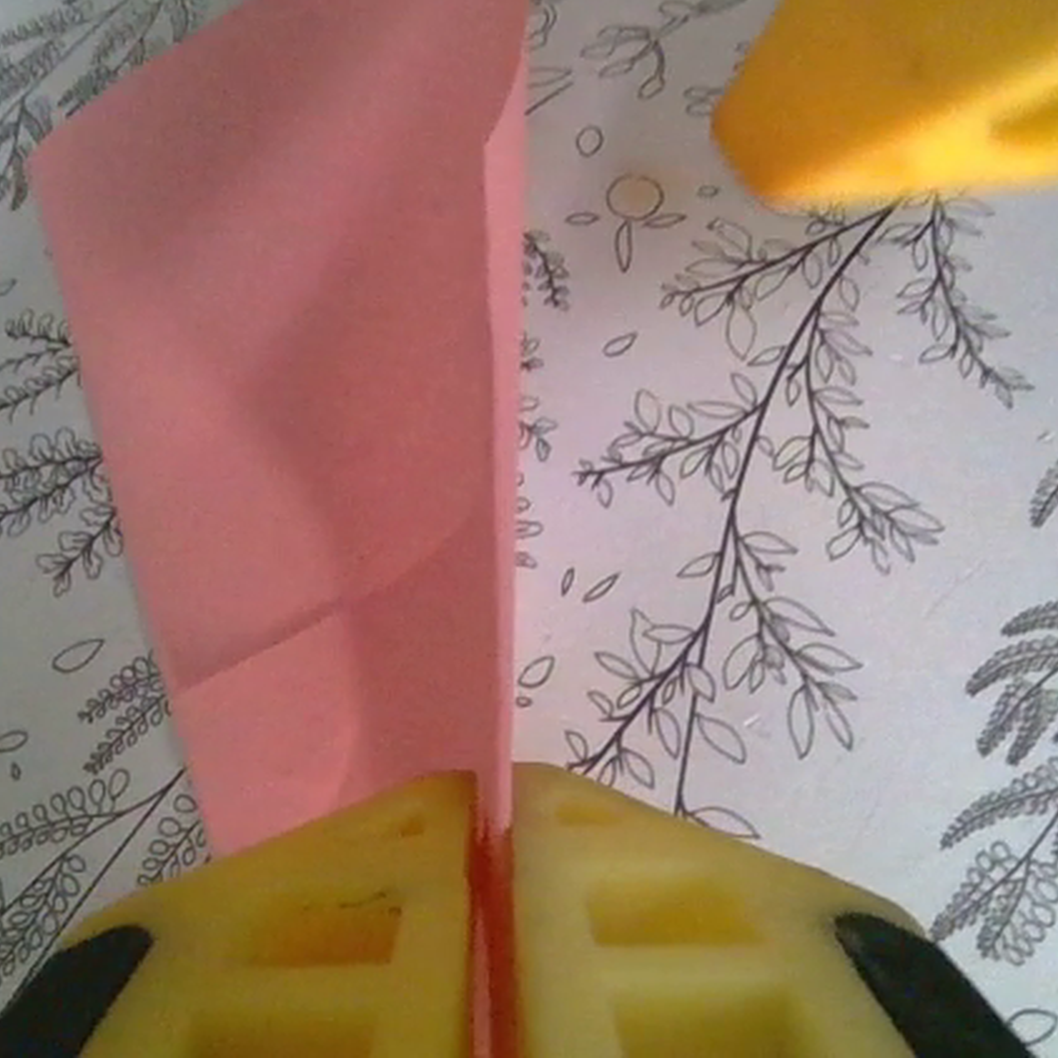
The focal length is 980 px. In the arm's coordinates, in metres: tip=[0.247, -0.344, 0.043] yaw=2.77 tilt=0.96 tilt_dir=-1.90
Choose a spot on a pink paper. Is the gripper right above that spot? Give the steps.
Pink paper: at (282, 211)
Spot straight below the gripper: (504, 848)
Error right in the image ≈ -0.031 m
Error up in the image ≈ 0.091 m
Image right, in the arm's axes = (cos(yaw), sin(yaw)) = (cos(2.77), sin(2.77)) = (-0.932, 0.363)
Image up, in the arm's axes = (-sin(yaw), cos(yaw)) = (-0.363, -0.932)
Move = error right × image right + error up × image up = -0.031 × (-0.932, 0.363) + 0.091 × (-0.363, -0.932) = (-0.004, -0.096) m
New position = tip + move = (0.247, -0.344) + (-0.004, -0.096) = (0.243, -0.440) m
Length of the move = √((-0.004)² + (-0.096)²) = 0.096 m
Lined up (within 0.02 m)? 0.096 ≥ 0.02, so no
